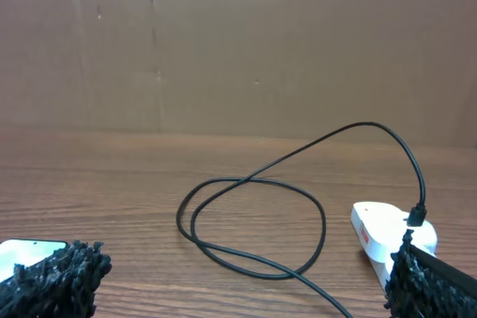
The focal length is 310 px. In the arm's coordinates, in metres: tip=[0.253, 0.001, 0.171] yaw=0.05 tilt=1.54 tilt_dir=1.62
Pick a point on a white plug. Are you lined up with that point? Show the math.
White plug: at (378, 219)
Spot straight below the gripper: below the image
Error right in the image ≈ 0.143 m
Error up in the image ≈ 0.186 m
Image right, in the arm's axes = (cos(yaw), sin(yaw)) = (cos(0.05), sin(0.05)) = (0.999, 0.050)
Image up, in the arm's axes = (-sin(yaw), cos(yaw)) = (-0.050, 0.999)
Move = error right * image right + error up * image up = 0.143 * (0.999, 0.050) + 0.186 * (-0.050, 0.999) = (0.134, 0.193) m
Goal = tip + move = (0.253, 0.001) + (0.134, 0.193) = (0.387, 0.194) m
Length of the move = sqrt(0.134^2 + 0.193^2) = 0.235 m
Lined up (within 0.02 m)? 0.235 >= 0.02, so no
